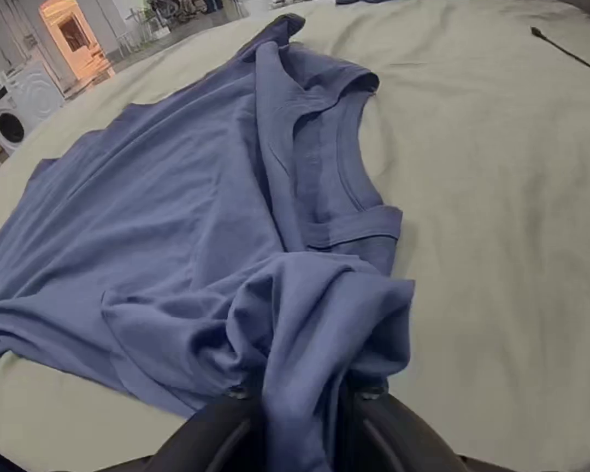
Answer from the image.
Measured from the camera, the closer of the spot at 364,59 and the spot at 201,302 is the spot at 201,302.
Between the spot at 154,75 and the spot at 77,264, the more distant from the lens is the spot at 154,75.
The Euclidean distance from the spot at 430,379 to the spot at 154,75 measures 30.0 in.
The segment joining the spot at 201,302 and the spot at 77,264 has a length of 6.6 in.
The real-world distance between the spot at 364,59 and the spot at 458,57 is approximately 4.4 in.
